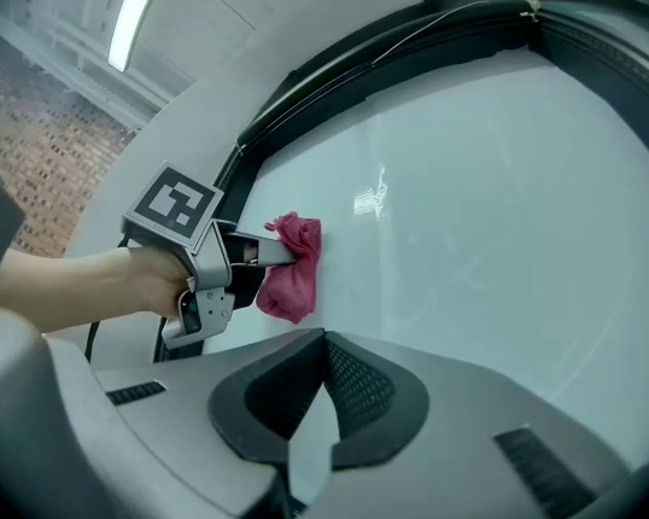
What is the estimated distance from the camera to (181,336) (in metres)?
0.139

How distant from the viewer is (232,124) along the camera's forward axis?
543 millimetres

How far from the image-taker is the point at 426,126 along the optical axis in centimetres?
21.0

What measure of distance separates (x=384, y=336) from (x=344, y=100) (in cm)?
48.2

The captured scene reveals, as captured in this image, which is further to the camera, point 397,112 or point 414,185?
point 397,112

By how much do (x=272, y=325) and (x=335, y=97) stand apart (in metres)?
0.491

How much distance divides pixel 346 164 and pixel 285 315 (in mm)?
254

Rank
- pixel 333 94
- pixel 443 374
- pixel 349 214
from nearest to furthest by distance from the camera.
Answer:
pixel 443 374 < pixel 349 214 < pixel 333 94

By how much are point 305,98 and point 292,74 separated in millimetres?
970

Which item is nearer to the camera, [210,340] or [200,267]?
[200,267]

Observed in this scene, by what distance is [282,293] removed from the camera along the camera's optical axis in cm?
21.3

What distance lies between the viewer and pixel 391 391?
5.6cm

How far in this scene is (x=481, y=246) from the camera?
0.134 m

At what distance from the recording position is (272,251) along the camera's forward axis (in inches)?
8.26

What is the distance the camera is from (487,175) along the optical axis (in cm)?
14.2

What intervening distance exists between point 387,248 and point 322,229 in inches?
4.17

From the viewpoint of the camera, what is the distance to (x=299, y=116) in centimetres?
38.6

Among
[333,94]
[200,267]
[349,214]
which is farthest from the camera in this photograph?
[333,94]

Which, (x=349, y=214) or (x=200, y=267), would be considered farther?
(x=349, y=214)

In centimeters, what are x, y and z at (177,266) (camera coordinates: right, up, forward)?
(-12.7, -0.8, 13.4)

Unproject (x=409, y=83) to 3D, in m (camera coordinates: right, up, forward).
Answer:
(0.182, 0.369, 0.262)

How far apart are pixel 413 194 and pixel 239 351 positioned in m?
0.220

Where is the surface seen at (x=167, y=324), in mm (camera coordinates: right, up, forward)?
(-153, -67, 143)
